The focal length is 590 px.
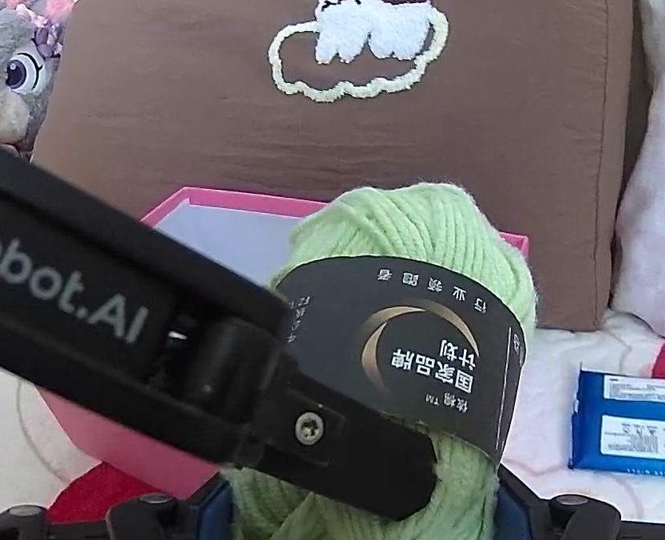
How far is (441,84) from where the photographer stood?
0.40 m

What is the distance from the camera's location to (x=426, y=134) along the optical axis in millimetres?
417

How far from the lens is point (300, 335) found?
12.2 cm

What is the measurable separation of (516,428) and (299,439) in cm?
33.6

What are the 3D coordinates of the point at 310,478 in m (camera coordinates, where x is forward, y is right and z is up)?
(0.084, -0.003, -0.031)

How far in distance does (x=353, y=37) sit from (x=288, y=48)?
0.06 meters

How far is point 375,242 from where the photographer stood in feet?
0.45

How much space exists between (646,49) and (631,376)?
252mm

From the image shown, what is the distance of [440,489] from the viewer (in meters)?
0.11

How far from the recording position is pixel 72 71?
61.8cm

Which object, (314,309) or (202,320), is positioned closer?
(202,320)

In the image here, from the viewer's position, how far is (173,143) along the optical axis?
0.53 metres

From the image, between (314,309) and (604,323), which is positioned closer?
(314,309)

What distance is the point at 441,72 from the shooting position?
400mm

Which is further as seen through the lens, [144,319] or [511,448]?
[511,448]

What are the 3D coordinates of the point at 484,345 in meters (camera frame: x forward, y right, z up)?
(0.122, 0.032, -0.016)

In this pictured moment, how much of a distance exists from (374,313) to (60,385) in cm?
7.6
